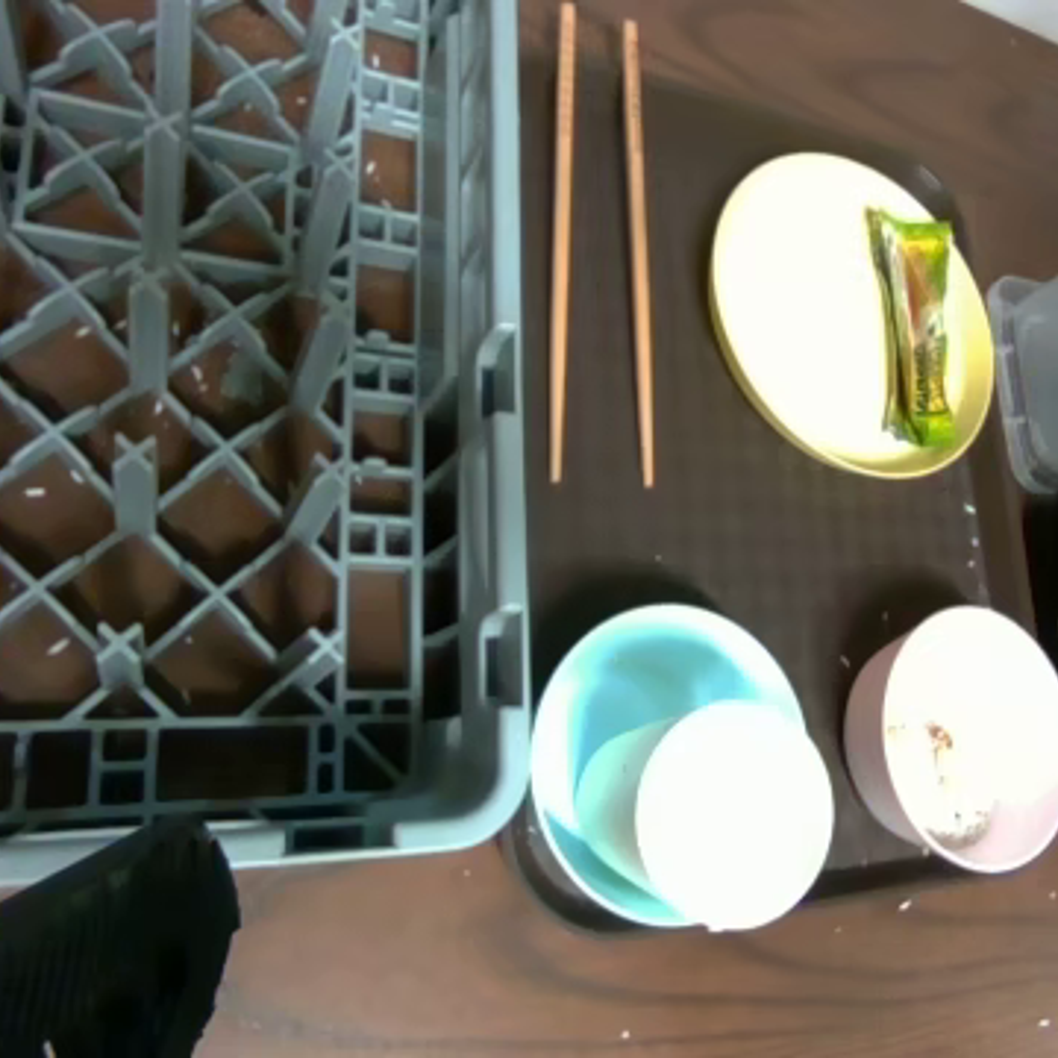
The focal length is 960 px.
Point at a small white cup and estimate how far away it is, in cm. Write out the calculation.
Pixel: (703, 789)
Opposite edges: (653, 892), (774, 711)
Apparent size = sqrt((774 - 653)^2 + (892 - 711)^2) = 218 px
Physical size ≈ 7.4 cm
Distance from the camera = focal length * physical size / apparent size = 960 * 7.4 / 218 = 32.6 cm
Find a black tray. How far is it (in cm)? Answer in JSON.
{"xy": [827, 553], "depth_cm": 48.1}
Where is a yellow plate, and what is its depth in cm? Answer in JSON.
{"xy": [794, 295], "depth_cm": 50.7}
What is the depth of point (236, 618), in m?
0.333
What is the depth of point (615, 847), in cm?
33.3
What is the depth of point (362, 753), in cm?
34.6
